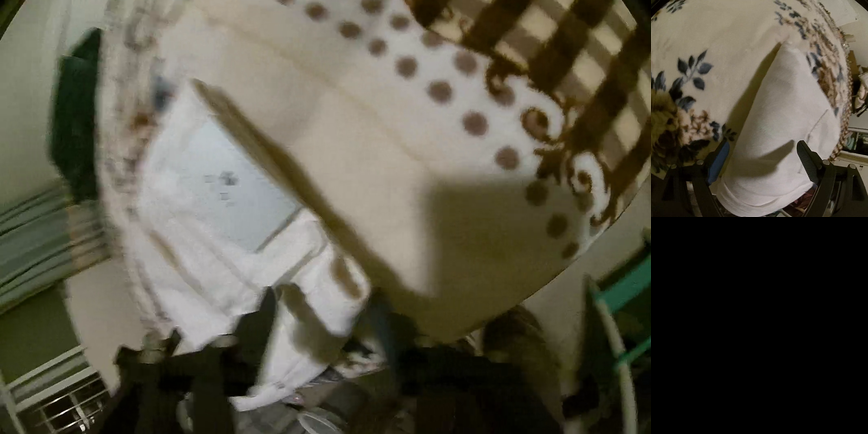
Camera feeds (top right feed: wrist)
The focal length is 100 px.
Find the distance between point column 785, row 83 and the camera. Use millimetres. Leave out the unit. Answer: 121
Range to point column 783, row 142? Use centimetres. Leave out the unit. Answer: 11.5
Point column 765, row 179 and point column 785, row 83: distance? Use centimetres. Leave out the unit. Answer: 11.9
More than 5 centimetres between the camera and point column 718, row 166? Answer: Yep
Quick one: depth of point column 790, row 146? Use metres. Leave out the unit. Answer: 0.119
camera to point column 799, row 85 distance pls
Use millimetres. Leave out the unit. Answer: 123
